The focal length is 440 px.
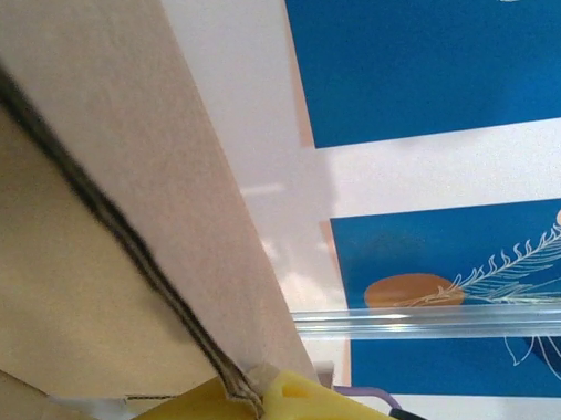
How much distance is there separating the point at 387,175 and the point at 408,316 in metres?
0.34

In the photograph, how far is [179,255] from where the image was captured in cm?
6.6

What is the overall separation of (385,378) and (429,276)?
0.19 m

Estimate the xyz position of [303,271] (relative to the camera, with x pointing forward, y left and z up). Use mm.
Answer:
(711, -37, -101)

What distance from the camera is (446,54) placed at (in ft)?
1.40

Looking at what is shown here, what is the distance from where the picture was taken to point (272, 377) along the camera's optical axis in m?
0.09

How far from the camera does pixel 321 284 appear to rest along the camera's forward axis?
73.5cm

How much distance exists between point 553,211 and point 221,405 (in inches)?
23.95

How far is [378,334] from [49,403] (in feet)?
2.06

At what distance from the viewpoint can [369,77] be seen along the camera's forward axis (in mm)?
449

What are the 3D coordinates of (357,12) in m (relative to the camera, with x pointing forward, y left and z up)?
(0.402, -0.069, 0.177)

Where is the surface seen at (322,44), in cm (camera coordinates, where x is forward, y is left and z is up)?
(42.6, -4.0, 15.8)

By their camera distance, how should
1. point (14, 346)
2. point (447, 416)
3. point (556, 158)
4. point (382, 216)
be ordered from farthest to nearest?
point (447, 416)
point (382, 216)
point (556, 158)
point (14, 346)

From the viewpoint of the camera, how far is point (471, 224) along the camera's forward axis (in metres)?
0.60

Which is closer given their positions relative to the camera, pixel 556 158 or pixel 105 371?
pixel 105 371

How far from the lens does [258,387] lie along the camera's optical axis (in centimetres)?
7.9

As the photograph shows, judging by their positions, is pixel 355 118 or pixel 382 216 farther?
pixel 382 216

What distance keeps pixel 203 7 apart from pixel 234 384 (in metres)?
0.40

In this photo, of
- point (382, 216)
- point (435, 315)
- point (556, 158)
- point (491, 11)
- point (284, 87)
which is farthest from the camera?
point (435, 315)

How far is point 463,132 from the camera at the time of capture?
19.21 inches

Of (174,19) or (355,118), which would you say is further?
(355,118)

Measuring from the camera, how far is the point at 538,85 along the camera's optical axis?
44.3 centimetres

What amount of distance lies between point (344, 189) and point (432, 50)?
198mm
